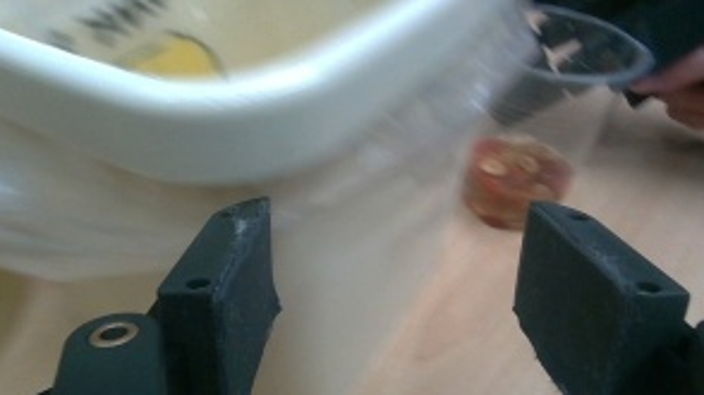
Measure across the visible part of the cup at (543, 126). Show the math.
True span: about 11.9 cm
Edges: (494, 226), (597, 20)
Apparent span = sqrt((597 - 494)^2 + (226 - 20)^2) = 230 px
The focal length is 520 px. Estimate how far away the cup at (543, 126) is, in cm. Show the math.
Depth = focal length * true span / apparent span = 520 * 11.9 / 230 = 26.9 cm
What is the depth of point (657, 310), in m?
0.071
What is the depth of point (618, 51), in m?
0.248
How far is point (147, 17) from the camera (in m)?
0.219
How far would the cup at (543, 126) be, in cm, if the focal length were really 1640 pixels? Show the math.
Depth = focal length * true span / apparent span = 1640 * 11.9 / 230 = 84.9 cm
